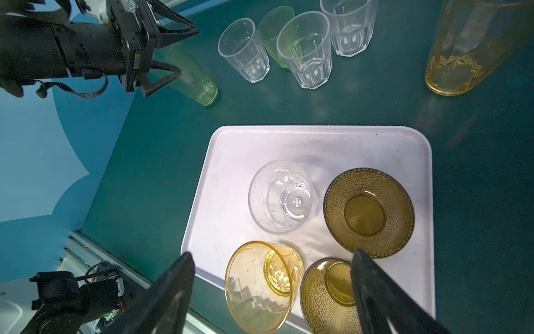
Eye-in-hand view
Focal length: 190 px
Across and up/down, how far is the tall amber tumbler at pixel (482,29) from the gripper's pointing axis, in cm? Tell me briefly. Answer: You'd move 19.9 centimetres right and 11.1 centimetres up.
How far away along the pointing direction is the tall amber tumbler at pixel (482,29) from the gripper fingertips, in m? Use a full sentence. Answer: Counting only the direction the gripper points, the tall amber tumbler at pixel (482,29) is ahead of the jaw tips by 0.143 metres.
